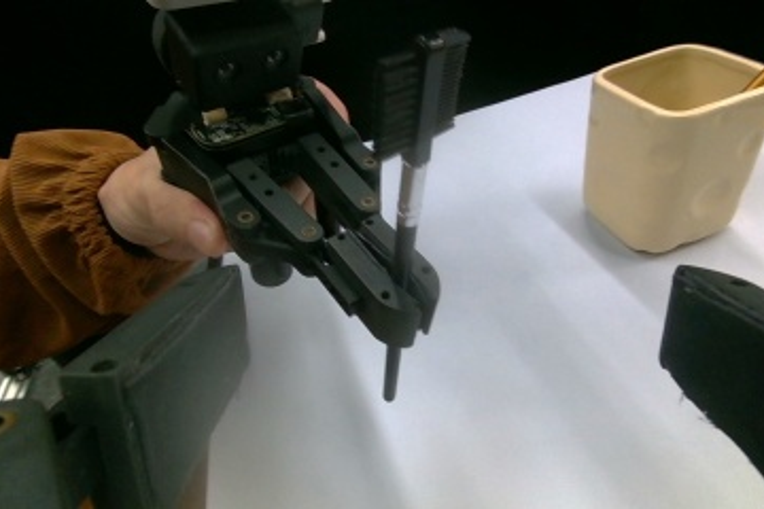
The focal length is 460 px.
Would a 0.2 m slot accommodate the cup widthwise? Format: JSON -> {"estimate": true}
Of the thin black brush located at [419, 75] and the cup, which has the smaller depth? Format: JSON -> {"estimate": "thin black brush"}
